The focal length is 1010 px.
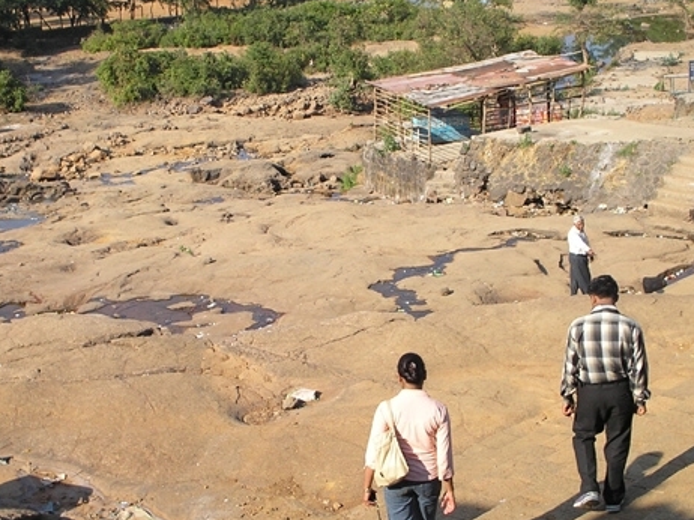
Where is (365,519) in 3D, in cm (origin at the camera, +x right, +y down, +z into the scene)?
(12, 173, 680)

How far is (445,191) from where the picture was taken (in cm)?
2034

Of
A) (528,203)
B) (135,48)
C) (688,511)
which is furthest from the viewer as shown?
(135,48)

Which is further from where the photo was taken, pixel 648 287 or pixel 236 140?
pixel 236 140

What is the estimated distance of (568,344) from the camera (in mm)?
5510

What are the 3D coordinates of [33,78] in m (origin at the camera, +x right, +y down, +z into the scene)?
(-11.85, -6.85, 37.59)

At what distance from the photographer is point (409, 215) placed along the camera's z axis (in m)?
18.5

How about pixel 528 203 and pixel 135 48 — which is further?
pixel 135 48

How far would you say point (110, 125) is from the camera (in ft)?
96.8

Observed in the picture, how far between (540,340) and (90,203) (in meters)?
13.3

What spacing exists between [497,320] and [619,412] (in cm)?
562

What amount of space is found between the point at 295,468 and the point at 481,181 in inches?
501

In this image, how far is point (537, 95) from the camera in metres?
23.5

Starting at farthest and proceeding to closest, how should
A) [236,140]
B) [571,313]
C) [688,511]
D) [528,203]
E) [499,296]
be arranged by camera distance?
[236,140] → [528,203] → [499,296] → [571,313] → [688,511]

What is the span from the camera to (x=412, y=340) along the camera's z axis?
10.8 meters

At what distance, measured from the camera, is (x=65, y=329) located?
1227cm

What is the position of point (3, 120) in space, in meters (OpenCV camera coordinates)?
(-10.52, -4.26, 30.46)

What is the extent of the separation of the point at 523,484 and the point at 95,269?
10.7 m

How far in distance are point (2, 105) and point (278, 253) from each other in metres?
18.9

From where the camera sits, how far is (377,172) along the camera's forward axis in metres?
21.7

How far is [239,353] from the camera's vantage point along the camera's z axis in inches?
439

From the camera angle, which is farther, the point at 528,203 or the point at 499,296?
the point at 528,203

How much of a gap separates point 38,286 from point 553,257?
7751 millimetres
